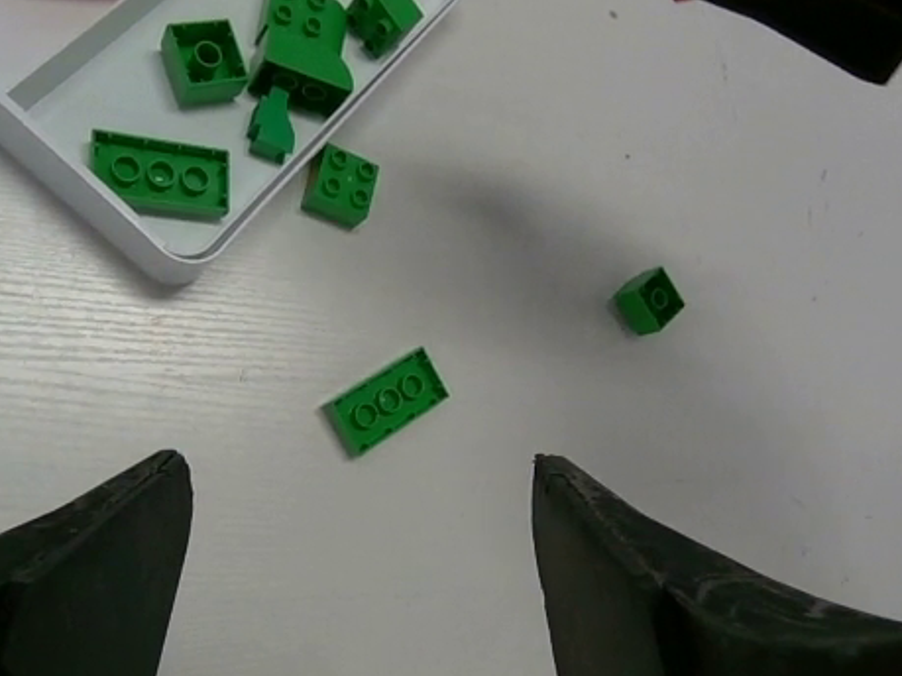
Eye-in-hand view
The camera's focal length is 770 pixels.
Input: From this photo, how wide is the stray green brick @ [407, 388]? In mm, please. A rough figure will do. Return JSON.
Output: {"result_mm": 30}
